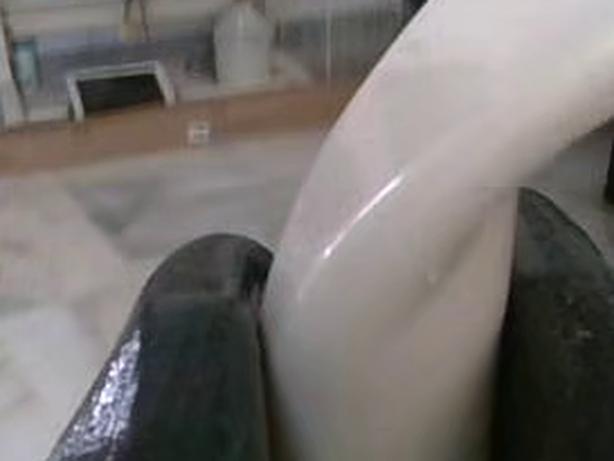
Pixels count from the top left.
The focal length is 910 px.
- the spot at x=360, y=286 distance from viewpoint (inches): 2.5
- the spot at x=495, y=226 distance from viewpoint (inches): 2.6
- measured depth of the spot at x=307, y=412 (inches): 2.8
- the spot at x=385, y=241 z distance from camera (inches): 2.5
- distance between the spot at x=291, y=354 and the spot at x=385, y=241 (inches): 0.5
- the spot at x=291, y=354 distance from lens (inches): 2.7
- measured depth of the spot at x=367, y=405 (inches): 2.7
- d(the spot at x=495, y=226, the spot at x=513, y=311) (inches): 0.3
